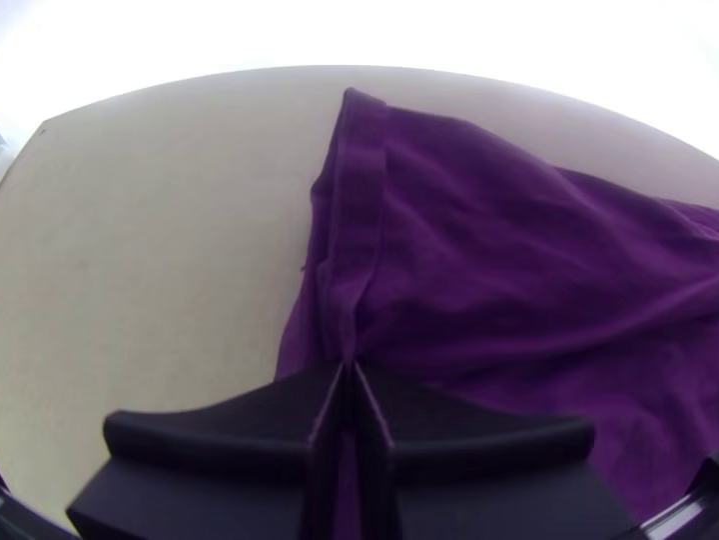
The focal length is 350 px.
The spot at pixel (554, 274) vs the spot at pixel (116, 127): is the first one nearer the camera? (yes/no)
Answer: yes
depth of the t-shirt seen at (491, 250)
A rough figure will do. Use a full sentence.
Answer: From the viewpoint of this photo, the t-shirt seen at (491, 250) is 0.13 m away.
How big is the depth gap between the spot at pixel (320, 354) and the spot at pixel (418, 516)? A rough figure will do. Use a full sentence.
Answer: Along the viewing axis, the spot at pixel (320, 354) lies beyond the spot at pixel (418, 516) by 0.08 m.
Tell me the distance from the viewpoint to the spot at pixel (351, 273). A rough figure will do. Use a full sentence.
Answer: The image puts the spot at pixel (351, 273) at a depth of 0.12 m.
